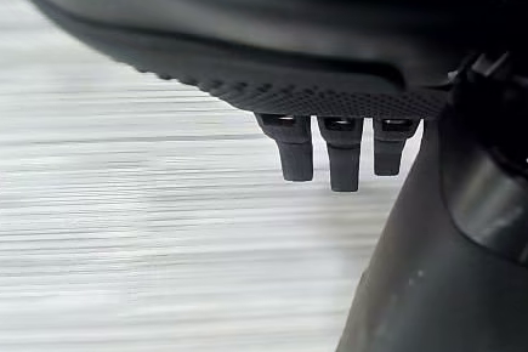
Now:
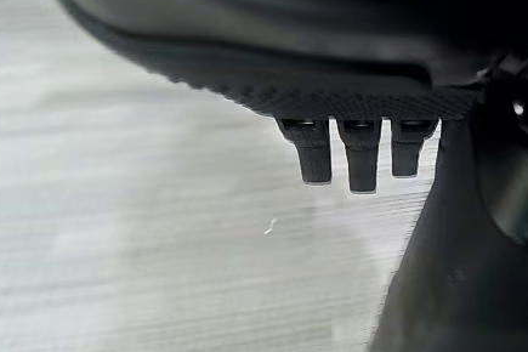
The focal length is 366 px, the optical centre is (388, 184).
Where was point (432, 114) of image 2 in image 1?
on the gripper
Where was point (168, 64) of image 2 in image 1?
on the gripper
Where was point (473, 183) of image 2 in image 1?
on the gripper
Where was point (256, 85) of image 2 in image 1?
on the gripper
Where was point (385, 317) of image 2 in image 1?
on the gripper
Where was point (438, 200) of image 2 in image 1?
on the gripper
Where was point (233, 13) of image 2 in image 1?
on the gripper
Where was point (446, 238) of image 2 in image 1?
on the gripper
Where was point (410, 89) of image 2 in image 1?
on the gripper
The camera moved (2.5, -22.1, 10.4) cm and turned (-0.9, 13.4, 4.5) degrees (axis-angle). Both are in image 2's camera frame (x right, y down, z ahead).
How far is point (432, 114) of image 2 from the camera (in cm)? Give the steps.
In image 1: it moves with the camera, so can't triangulate
Depth by eye ≈ 7.5 cm
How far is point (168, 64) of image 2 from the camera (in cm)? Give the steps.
In image 1: it moves with the camera, so can't triangulate
Depth by eye ≈ 6.0 cm
